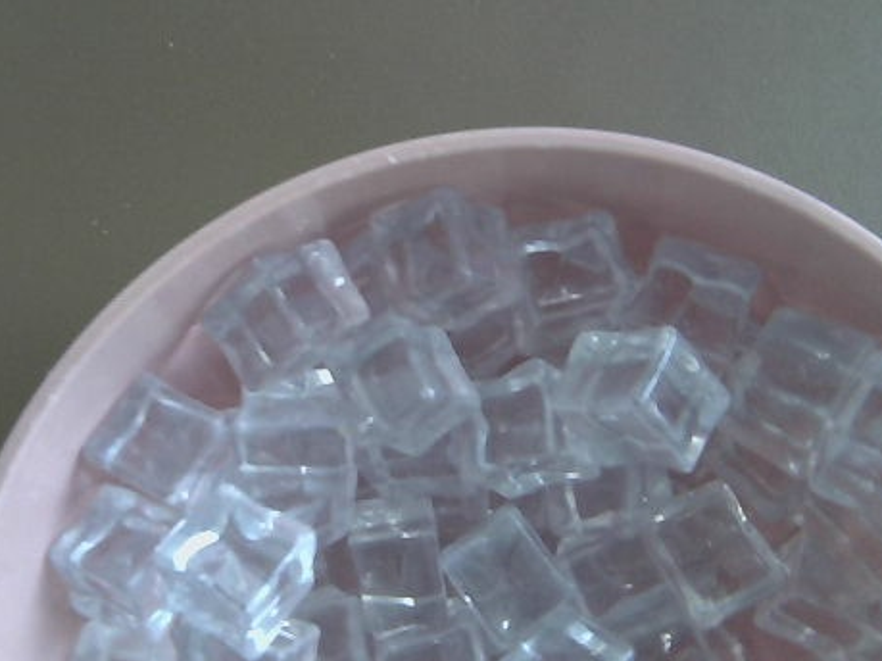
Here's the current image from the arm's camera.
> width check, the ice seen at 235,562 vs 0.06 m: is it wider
No
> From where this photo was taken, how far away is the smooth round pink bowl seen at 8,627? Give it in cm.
16.8 cm
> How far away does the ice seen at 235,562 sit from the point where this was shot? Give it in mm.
183 mm
